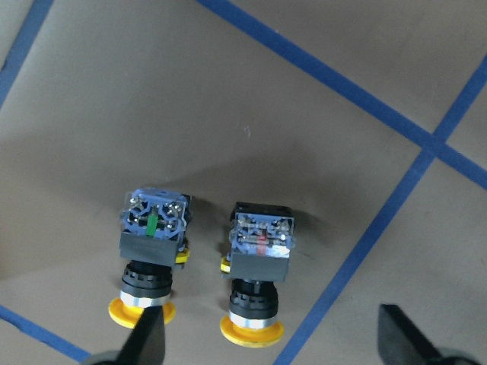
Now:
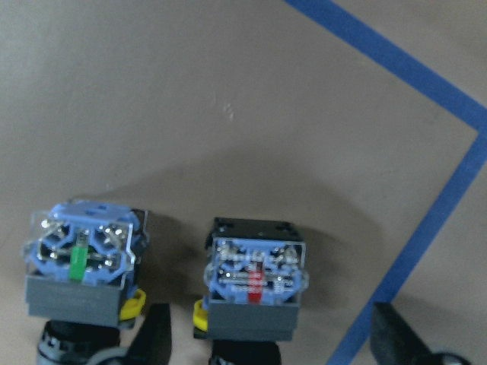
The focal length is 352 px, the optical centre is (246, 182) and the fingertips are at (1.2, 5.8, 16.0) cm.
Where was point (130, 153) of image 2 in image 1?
[182, 158]
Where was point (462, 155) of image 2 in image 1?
[410, 164]
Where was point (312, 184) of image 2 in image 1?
[303, 182]
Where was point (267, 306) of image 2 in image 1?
[268, 257]
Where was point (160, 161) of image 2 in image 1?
[201, 163]
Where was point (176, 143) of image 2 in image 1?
[212, 151]
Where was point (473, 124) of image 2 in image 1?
[418, 142]
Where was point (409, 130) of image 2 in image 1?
[372, 146]
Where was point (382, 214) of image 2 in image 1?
[352, 203]
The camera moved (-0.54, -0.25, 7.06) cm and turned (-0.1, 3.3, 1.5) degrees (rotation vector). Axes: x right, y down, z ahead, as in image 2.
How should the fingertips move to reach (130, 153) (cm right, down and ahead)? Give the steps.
In image 1: (182, 158)
Lens distortion: small
With the camera's turn undone = (182, 158) rotated by (0.1, -3.3, -1.5) degrees = (160, 159)
Disparity in x = 160 - 130 = 30 px
Pixels from centre = 160 - 246 = -86 px
Depth = (focal length · move right - pixels from centre · move ahead) / disparity = (352 · (-0.54) - (-86) · 7.06) / 30 = (-190.08 - (-607.16)) / 30 = 417.08 / 30 = 13.9 cm
Right of the camera = (x - centre x) · depth / focal length = (130 - 246) · 13.9 / 352 = -4.6 cm
Down from the camera = (y - centre y) · depth / focal length = (153 - 182) · 13.9 / 352 = -1.1 cm
From the fingertips = (right, down, depth) - fingertips = (-4.6, -1.1, 13.9) - (1.2, 5.8, 16.0) = (-5.8, -6.9, -2.1) cm
Would the fingertips close on that exact spot? no
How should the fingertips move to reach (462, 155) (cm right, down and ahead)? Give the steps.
In image 1: (410, 164)
Lens distortion: small
With the camera's turn undone = (410, 164) rotated by (0.1, -3.3, -1.5) degrees = (385, 160)
Disparity in x = 385 - 462 = -77 px
Pixels from centre = 385 - 246 = 139 px
Depth = (focal length · move right - pixels from centre · move ahead) / disparity = (352 · (-0.54) - 139 · 7.06) / (-77) = (-190.08 - 981.34) / (-77) = -1171.42 / (-77) = 15.2 cm
Right of the camera = (x - centre x) · depth / focal length = (462 - 246) · 15.2 / 352 = 9.3 cm
Down from the camera = (y - centre y) · depth / focal length = (155 - 182) · 15.2 / 352 = -1.2 cm
From the fingertips = (right, down, depth) - fingertips = (9.3, -1.2, 15.2) - (1.2, 5.8, 16.0) = (8.1, -7.0, -0.8) cm
Would the fingertips close on that exact spot? no
